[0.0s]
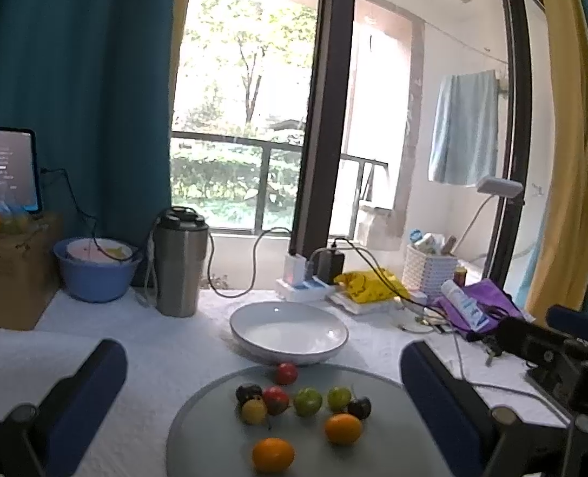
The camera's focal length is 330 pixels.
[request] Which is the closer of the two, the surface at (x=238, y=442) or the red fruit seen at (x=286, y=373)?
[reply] the surface at (x=238, y=442)
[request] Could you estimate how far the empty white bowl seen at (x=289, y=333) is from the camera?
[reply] ~513 millimeters
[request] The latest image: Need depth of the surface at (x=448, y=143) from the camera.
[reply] ~1813 millimeters
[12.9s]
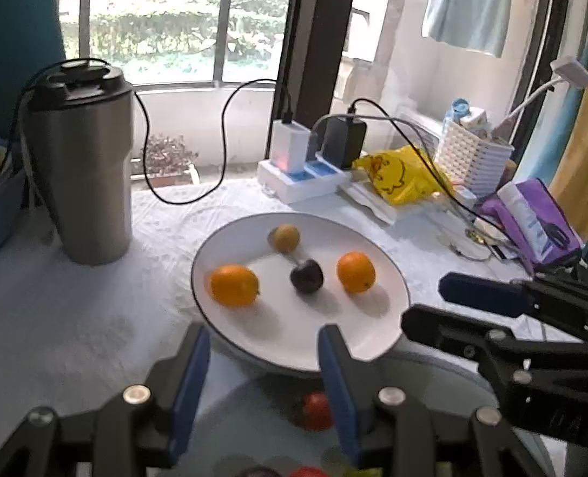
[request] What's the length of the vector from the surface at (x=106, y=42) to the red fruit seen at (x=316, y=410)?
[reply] ~1869 millimeters
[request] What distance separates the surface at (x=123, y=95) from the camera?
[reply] ~199 millimeters
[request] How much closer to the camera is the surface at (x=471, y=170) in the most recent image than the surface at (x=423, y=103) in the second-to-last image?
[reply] 1652 millimeters
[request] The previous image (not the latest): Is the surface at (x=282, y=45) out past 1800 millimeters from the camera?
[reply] no
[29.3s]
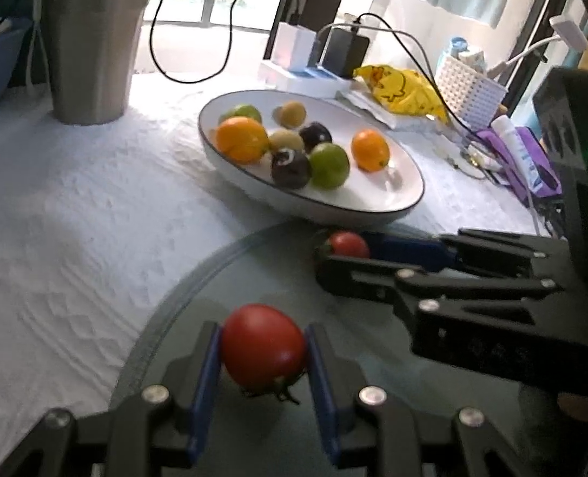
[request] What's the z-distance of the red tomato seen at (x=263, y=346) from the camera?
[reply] ~102 millimeters
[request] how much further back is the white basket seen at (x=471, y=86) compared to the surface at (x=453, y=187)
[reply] ~92 millimeters
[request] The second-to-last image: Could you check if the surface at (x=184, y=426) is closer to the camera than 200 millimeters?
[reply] yes
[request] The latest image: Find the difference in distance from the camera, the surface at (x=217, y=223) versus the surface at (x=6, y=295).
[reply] ~80 millimeters
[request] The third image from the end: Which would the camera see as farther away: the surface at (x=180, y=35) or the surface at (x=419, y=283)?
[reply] the surface at (x=419, y=283)
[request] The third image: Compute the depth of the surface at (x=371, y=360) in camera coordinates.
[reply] ~155 millimeters
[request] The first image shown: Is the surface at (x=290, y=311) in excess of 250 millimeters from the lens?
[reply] yes
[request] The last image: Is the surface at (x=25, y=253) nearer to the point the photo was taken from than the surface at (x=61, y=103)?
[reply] yes
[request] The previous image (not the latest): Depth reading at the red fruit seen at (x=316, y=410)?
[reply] ~176 millimeters
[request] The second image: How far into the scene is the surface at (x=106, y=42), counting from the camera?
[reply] ~1302 millimeters
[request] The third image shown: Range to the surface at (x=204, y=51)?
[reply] ~1574 millimeters
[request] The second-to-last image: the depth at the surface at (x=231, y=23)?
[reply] ~1597 millimeters
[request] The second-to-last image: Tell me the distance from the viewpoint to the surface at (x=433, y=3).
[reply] ~1283 millimeters
